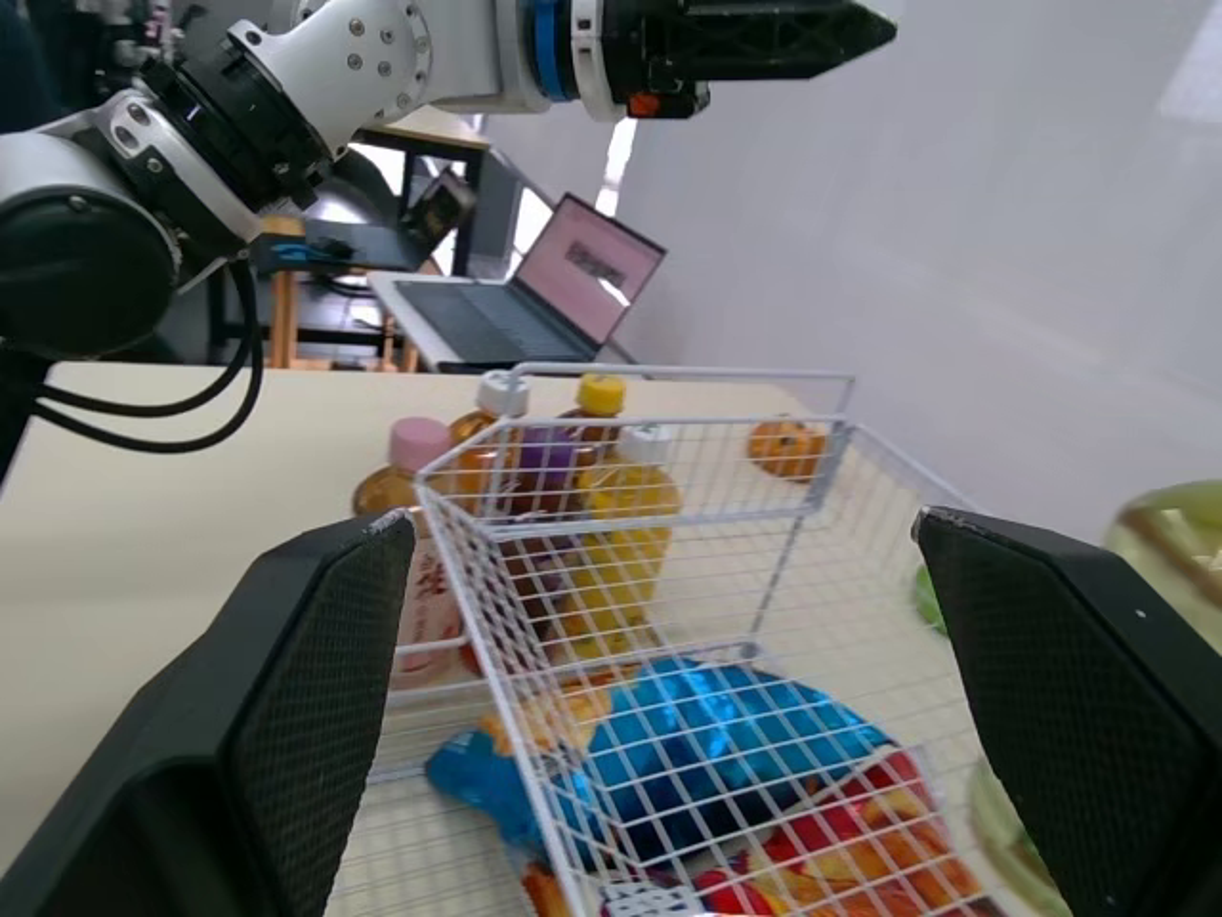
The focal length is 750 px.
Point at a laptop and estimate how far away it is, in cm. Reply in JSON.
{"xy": [587, 266], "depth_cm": 120.1}
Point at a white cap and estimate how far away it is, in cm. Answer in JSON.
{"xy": [642, 444], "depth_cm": 41.3}
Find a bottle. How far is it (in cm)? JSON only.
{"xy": [430, 619], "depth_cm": 39.6}
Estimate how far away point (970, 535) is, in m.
0.09
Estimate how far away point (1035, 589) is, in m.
0.08
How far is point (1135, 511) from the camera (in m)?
0.18
